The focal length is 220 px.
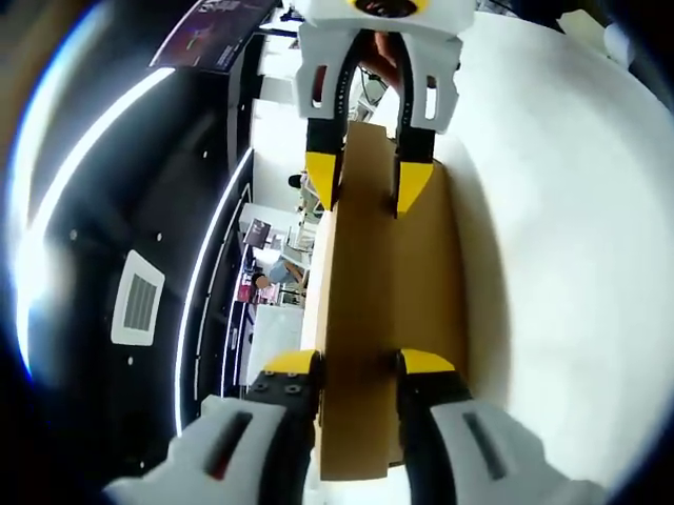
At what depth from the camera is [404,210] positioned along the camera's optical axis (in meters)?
0.155

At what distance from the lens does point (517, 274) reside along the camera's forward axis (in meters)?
0.126

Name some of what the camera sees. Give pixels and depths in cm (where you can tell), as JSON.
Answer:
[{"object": "flat brown cardboard shoe-box lid", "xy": [384, 315], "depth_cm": 12.9}, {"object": "white round table", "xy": [569, 210]}]

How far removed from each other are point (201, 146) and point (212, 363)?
4.760m

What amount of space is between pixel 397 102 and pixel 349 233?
0.469m

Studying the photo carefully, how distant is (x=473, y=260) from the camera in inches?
6.77

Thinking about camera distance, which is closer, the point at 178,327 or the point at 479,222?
the point at 479,222

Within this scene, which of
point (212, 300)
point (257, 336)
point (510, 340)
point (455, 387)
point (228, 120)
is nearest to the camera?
point (455, 387)

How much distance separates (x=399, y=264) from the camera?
14.7cm

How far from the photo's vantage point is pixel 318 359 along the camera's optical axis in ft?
0.354

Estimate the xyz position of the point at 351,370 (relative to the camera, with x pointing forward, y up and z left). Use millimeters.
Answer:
(109, -63, 1)

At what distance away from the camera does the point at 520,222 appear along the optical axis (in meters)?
0.129

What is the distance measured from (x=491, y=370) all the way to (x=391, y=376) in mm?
82

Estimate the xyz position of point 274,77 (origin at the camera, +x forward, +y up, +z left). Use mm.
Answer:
(3722, 4295, 1876)

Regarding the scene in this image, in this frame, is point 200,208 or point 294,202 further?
point 294,202

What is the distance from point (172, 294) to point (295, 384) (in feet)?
13.226

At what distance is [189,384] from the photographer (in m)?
2.989

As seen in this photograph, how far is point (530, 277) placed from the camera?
114 millimetres
